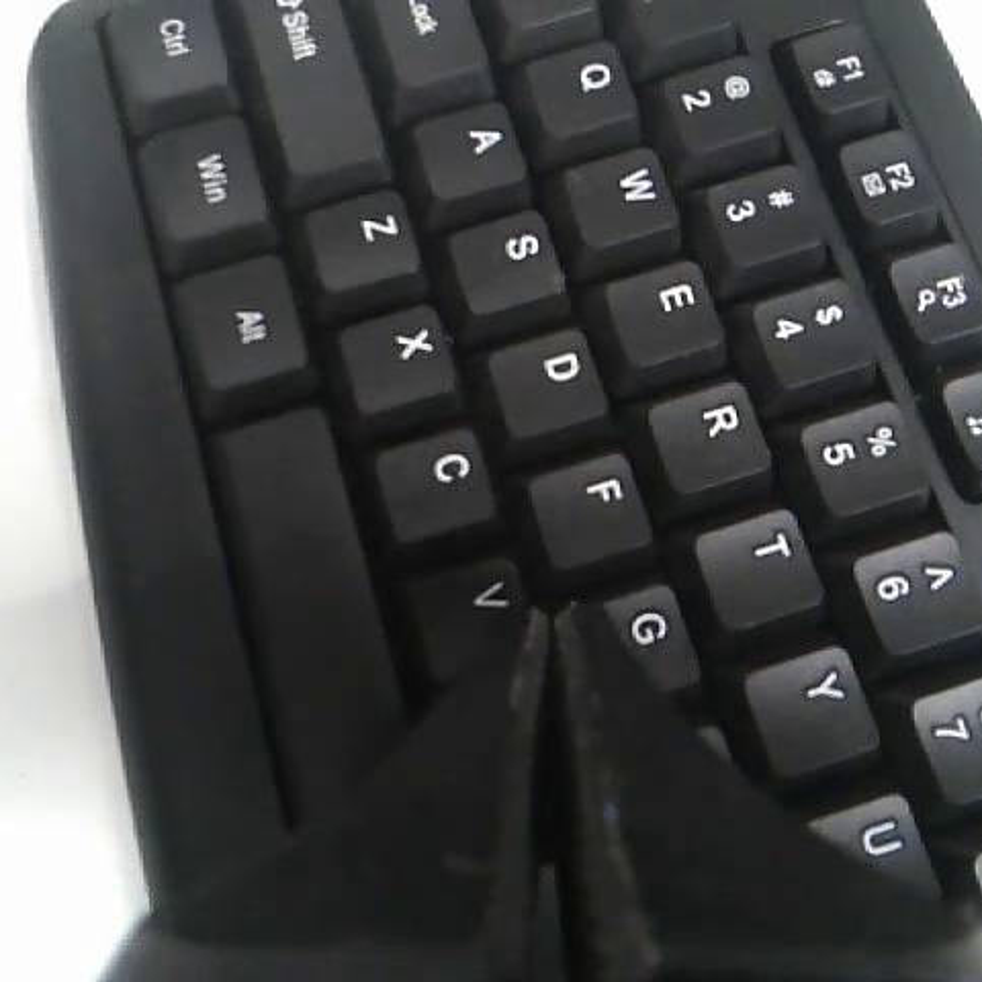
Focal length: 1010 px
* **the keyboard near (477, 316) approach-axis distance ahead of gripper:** 4.2 cm
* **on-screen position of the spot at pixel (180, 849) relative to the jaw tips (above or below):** below
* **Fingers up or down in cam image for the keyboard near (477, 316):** up
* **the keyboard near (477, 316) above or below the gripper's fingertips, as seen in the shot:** above
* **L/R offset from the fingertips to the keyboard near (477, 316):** left by 1.0 cm
